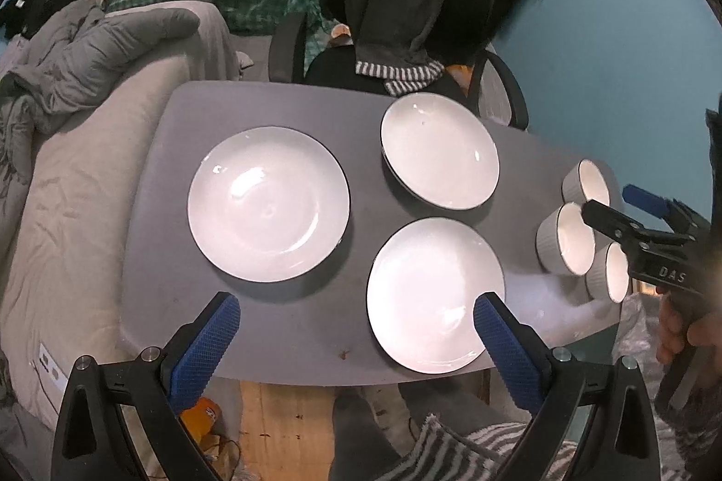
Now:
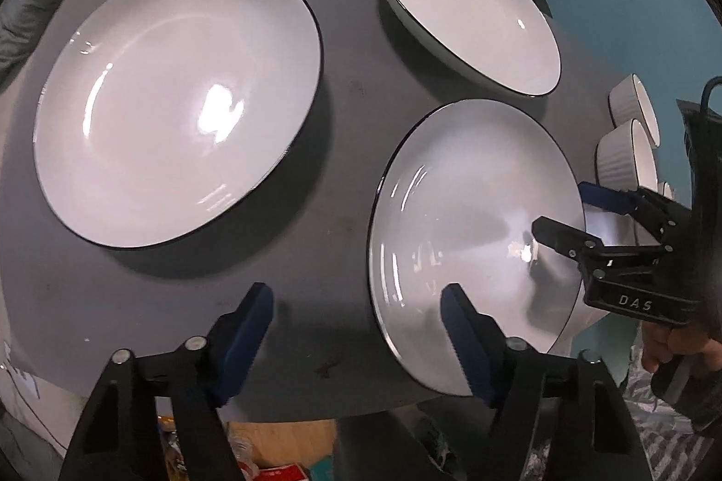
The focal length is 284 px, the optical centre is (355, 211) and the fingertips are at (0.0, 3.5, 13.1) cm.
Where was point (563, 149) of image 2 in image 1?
[491, 242]
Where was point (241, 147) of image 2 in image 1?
[309, 244]
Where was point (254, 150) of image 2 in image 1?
[316, 246]
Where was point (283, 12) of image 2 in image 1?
[330, 173]
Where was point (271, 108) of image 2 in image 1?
[325, 226]
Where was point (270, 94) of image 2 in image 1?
[324, 218]
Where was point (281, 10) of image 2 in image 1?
[329, 172]
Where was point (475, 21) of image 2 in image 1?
[442, 159]
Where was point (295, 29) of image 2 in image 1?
[336, 185]
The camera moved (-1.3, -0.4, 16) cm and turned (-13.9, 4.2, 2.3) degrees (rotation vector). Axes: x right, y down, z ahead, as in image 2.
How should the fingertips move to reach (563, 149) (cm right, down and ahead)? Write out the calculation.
Same point in image 1: (491, 242)
Lens distortion: too large to triangulate
Estimated depth: about 20.4 cm
Right of the camera: about 19.1 cm
Down from the camera: about -5.7 cm
Offset = (right, down, depth) - fingertips = (19.1, -5.7, 20.4) - (0.0, 3.5, 13.1) = (19.1, -9.2, 7.3) cm
If I closed now, would that point be between the fingertips? no
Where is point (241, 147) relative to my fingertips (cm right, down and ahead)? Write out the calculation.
Same point in image 1: (309, 244)
Lens distortion: too large to triangulate
Estimated depth: about 13.0 cm
Right of the camera: about -5.6 cm
Down from the camera: about -3.2 cm
Offset = (right, down, depth) - fingertips = (-5.6, -3.2, 13.0) - (0.0, 3.5, 13.1) = (-5.6, -6.7, -0.1) cm
If I closed now, would that point be between the fingertips? no
